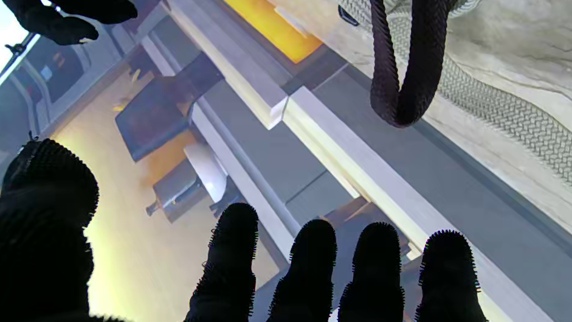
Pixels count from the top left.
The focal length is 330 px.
Along the viewing direction, how far away is the point at (55, 72) in centimeters? Leave out the unit.
Answer: 94.9
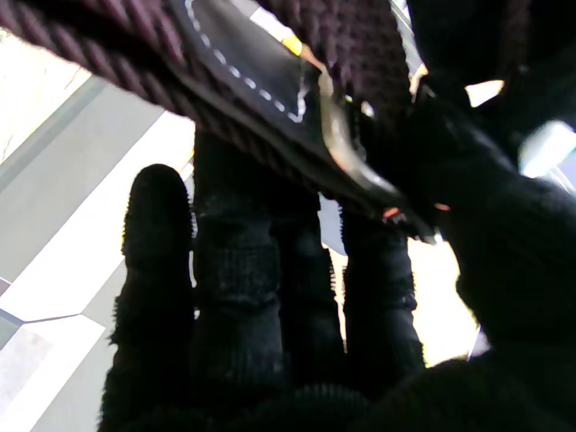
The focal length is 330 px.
Along the viewing direction, how far away is the point at (111, 321) in centimeters? Leave out the unit.
Answer: 35.2
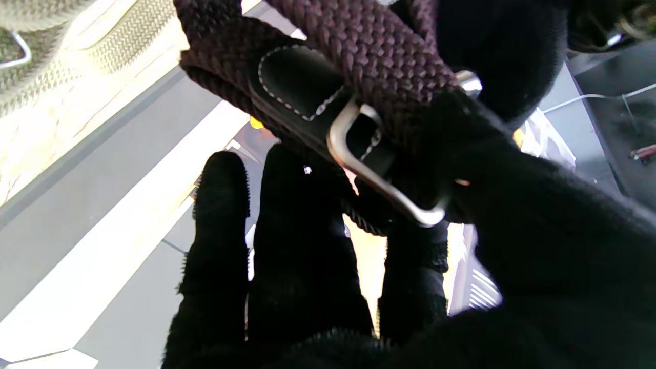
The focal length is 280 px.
Along the viewing direction, how far away is the point at (147, 264) in centimeters? Leave out the unit.
Answer: 34.4
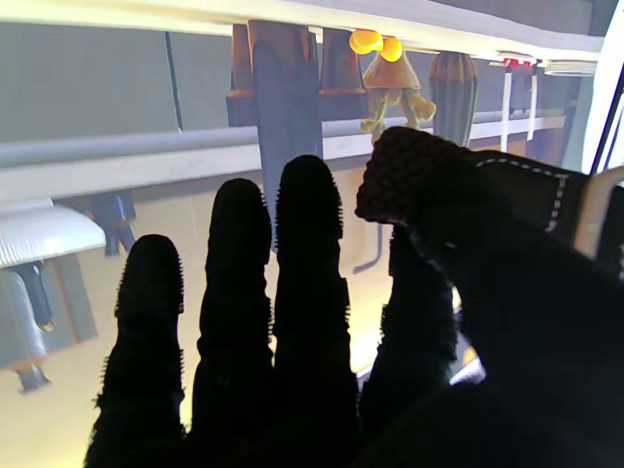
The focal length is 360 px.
Along the viewing direction, how far away is the point at (610, 106) in centimeters? Leave out the unit.
Answer: 97.1
